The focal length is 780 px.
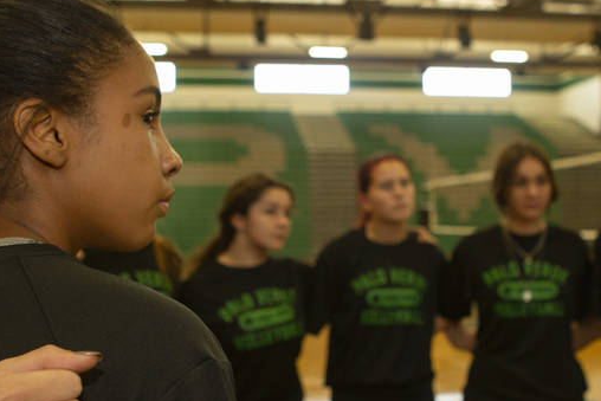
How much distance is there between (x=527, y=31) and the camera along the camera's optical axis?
62.5 ft

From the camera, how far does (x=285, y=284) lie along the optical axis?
3.74 meters

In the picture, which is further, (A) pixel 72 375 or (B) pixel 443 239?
(B) pixel 443 239

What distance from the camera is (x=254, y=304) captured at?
3.62m

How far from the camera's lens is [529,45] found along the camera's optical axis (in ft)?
74.4

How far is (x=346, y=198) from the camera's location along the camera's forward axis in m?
21.3

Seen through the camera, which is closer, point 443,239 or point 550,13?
point 550,13

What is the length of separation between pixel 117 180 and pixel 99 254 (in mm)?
2659

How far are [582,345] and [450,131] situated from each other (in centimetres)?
1974

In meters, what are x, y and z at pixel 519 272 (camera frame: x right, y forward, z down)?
(1.02, 3.55, 0.33)

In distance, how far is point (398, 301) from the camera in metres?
3.67

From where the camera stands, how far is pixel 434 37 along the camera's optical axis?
18.9 m

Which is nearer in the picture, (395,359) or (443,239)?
(395,359)

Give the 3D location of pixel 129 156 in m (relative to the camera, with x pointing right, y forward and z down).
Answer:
(-0.23, 1.08, -0.06)

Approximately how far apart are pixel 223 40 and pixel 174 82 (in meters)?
2.15

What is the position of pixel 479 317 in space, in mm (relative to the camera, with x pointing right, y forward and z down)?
(873, 3748, 569)

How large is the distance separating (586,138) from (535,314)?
20612mm

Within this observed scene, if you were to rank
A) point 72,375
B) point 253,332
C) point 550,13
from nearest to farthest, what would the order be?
1. point 72,375
2. point 253,332
3. point 550,13

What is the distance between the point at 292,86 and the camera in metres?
22.6

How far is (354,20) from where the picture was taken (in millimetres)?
16970

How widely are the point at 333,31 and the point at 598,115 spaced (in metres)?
9.13

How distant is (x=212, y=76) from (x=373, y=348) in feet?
67.0

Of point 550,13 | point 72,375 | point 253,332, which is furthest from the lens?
point 550,13
